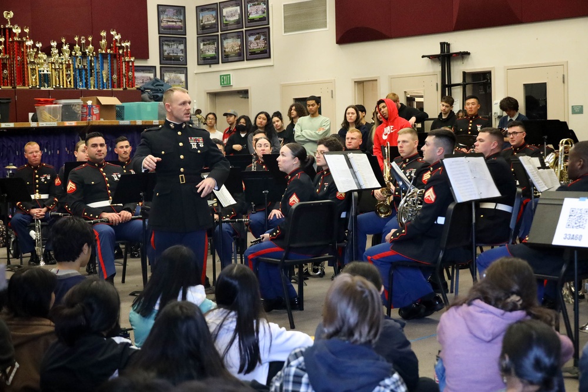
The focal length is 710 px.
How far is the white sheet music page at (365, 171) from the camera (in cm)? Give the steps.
Endpoints: (359, 152), (374, 189)
True span: about 29.1 cm
Span in pixels = sqrt((374 - 359)^2 + (189 - 152)^2) = 40 px
Depth = focal length * true span / span in pixels = 710 * 29.1 / 40 = 516.5 cm
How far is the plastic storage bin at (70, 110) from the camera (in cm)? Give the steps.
Endpoints: (54, 102), (82, 102)
True span: about 37.7 cm
Span in pixels = 82 - 54 = 28 px
Depth = focal length * true span / span in pixels = 710 * 37.7 / 28 = 956.0 cm
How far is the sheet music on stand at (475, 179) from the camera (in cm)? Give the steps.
Endpoints: (465, 156), (478, 199)
True span: about 27.8 cm
Span in pixels = sqrt((478 - 465)^2 + (199 - 156)^2) = 45 px
Depth = focal length * true span / span in pixels = 710 * 27.8 / 45 = 438.6 cm
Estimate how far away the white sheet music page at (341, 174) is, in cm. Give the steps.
Endpoints: (333, 152), (349, 191)
True span: about 30.4 cm
Span in pixels = sqrt((349 - 333)^2 + (191 - 152)^2) = 42 px
Depth = focal length * true span / span in pixels = 710 * 30.4 / 42 = 513.9 cm
